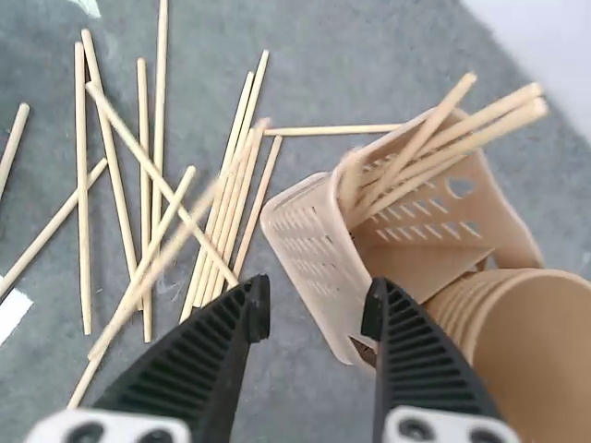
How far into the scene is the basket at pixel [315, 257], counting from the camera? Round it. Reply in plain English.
Roughly 24cm.
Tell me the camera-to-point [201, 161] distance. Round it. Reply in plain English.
31cm.
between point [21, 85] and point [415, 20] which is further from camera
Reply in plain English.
It's point [415, 20].
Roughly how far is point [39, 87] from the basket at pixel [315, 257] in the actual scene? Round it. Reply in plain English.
Roughly 22cm.
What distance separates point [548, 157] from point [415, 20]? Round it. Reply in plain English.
About 18cm apart.
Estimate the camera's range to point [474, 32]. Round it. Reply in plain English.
About 38cm from the camera.
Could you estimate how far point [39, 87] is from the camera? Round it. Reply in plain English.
Somewhere near 28cm.
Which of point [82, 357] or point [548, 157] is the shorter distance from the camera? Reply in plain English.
It's point [82, 357].
